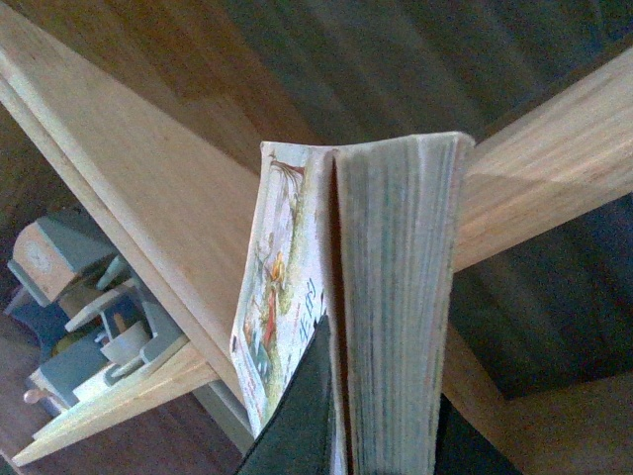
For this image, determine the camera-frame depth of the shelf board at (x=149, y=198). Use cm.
Roughly 27.5 centimeters.
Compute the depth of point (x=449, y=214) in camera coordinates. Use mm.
Somewhere near 61 millimeters.
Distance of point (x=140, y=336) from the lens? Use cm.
The camera is 47.7 centimeters from point (x=140, y=336).
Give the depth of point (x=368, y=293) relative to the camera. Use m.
Somewhere near 0.065 meters.
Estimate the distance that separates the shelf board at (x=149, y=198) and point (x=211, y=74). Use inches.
Roughly 7.2 inches in a straight line.
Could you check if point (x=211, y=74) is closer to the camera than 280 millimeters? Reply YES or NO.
NO
